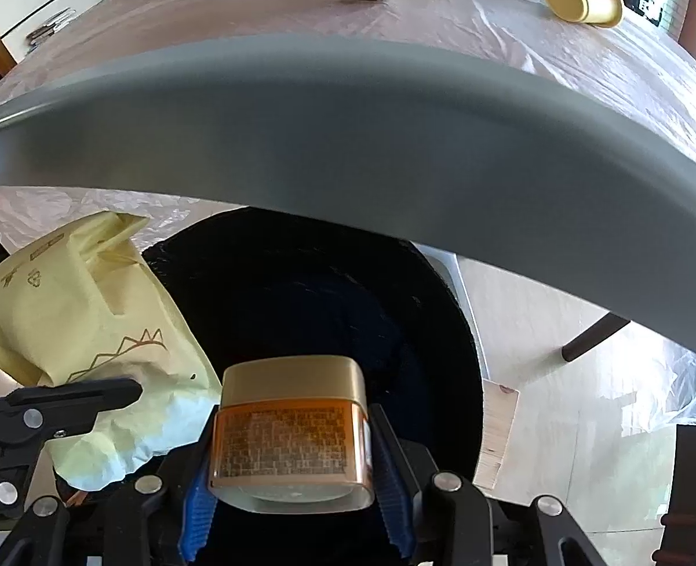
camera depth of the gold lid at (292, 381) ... 8.9 centimeters
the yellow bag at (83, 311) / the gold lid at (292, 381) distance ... 6.8 centimeters
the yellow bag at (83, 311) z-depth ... 8.7 centimeters
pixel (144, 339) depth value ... 10.3 centimeters
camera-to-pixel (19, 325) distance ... 7.4 centimeters
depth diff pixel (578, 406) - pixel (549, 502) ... 81.3 centimeters
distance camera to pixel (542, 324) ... 97.9 centimeters
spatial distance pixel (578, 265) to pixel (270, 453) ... 8.0 centimeters
